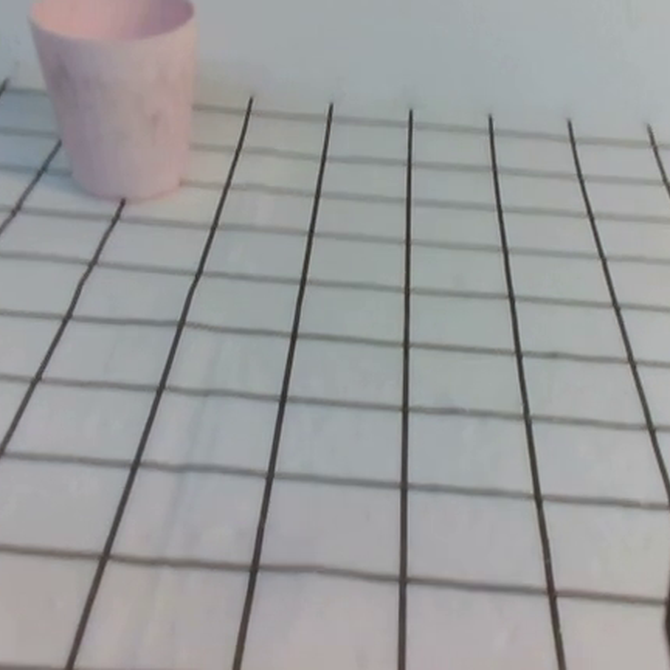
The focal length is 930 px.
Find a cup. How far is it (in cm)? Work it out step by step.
Position in the image: (117, 87)
Opposite edges: (48, 92), (193, 92)
Apparent span = 193 − 48 = 145 px
Real span ≈ 6.4 cm
Distance = focal length × real span ÷ apparent span = 930 × 6.4 ÷ 145 = 41.0 cm
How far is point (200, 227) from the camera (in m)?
0.433
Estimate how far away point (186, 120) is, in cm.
44.8
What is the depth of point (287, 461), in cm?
33.0
